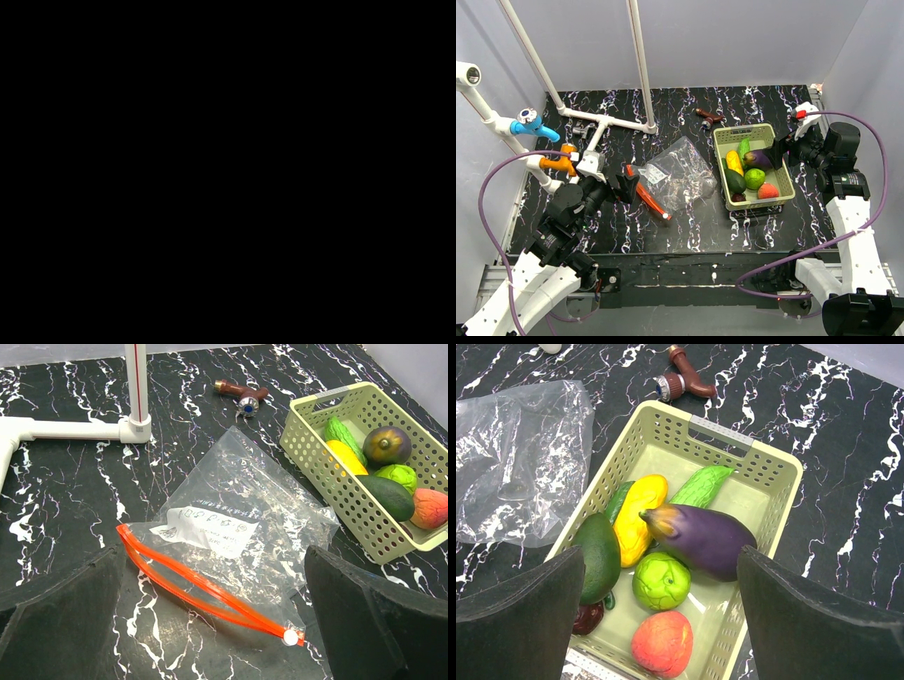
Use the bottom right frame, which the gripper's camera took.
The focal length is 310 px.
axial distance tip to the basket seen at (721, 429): 0.228m
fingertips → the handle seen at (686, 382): 0.383m
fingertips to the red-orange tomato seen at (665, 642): 0.198m
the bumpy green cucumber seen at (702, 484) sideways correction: Right by 0.052m
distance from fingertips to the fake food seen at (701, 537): 0.165m
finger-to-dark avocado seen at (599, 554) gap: 0.177m
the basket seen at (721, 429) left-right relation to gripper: Right
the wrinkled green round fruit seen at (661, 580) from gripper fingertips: 0.184m
